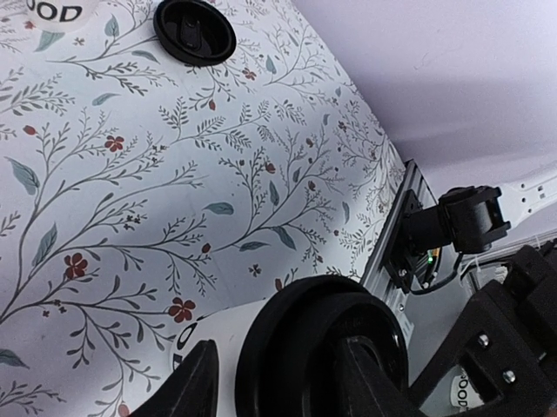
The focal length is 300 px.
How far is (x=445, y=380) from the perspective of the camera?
399 mm

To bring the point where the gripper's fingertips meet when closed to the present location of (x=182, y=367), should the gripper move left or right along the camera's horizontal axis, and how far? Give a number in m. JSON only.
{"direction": "left", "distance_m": 0.027}

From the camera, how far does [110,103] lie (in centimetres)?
18.9

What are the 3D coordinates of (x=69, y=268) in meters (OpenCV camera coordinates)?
(-0.120, 0.037, 0.140)

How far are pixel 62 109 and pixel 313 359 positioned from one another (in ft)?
0.69

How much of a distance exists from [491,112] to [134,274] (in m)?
0.61

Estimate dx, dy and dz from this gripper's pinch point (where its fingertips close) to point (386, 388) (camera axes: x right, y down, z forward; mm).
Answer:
(28, -5, -32)

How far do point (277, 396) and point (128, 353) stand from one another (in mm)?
115

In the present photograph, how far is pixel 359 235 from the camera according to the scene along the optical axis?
344 millimetres

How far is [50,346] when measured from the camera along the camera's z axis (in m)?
0.12

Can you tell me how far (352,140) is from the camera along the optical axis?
414 millimetres

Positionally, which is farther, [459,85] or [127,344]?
[459,85]

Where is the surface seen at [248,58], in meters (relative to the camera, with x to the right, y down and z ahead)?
(-0.032, -0.170, 0.317)

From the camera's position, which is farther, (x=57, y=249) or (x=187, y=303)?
(x=187, y=303)

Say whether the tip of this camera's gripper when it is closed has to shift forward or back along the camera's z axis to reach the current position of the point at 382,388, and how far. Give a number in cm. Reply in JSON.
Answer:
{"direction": "back", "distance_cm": 3.2}

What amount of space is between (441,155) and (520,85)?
0.23m

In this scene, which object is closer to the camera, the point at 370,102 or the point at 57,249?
the point at 57,249

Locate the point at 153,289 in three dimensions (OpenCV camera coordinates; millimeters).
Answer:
(-77, 54, 172)

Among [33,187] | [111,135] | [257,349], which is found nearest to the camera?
[257,349]

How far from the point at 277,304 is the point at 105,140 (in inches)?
6.45

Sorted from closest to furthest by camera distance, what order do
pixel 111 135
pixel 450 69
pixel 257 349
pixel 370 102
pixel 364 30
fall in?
1. pixel 257 349
2. pixel 111 135
3. pixel 450 69
4. pixel 364 30
5. pixel 370 102

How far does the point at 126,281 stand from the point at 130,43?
7.90 inches

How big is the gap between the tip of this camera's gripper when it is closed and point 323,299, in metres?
0.03

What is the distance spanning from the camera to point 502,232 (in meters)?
0.30

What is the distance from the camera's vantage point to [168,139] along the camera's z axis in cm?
21.5

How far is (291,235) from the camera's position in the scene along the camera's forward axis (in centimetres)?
26.8

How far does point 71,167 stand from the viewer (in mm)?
159
